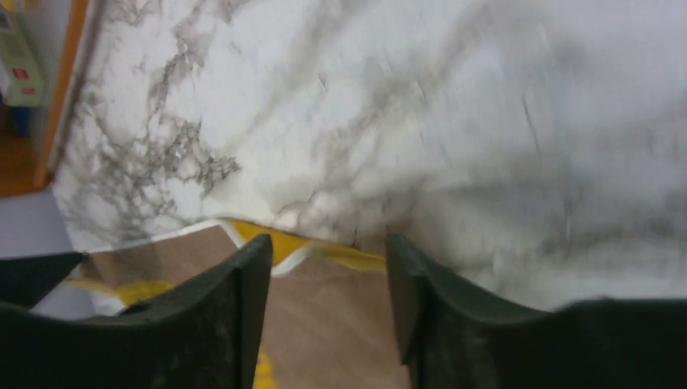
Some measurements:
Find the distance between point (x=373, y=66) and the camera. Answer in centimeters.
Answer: About 17.5 centimeters.
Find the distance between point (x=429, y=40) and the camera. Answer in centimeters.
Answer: About 15.5 centimeters.
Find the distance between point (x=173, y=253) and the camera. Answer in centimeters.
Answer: About 36.4 centimeters.
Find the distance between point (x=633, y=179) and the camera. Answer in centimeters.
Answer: About 12.5 centimeters.
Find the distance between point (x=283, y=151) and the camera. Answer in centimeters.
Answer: About 23.2 centimeters.
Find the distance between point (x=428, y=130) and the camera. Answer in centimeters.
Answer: About 16.7 centimeters.
